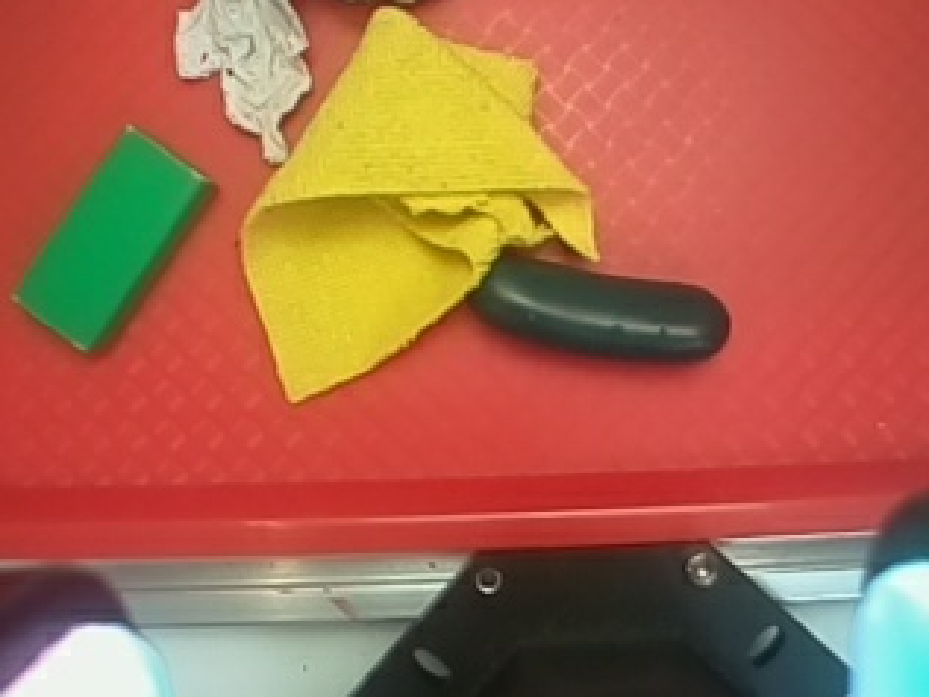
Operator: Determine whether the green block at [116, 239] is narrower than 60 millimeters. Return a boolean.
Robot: True
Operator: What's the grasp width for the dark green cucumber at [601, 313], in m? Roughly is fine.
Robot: About 0.02 meters
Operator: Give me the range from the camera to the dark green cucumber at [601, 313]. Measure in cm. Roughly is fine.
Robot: About 26 centimeters
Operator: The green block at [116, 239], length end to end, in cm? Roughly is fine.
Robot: About 6 centimeters
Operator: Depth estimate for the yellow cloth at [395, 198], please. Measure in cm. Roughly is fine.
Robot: About 26 centimeters
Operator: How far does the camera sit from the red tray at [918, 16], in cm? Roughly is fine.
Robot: About 29 centimeters
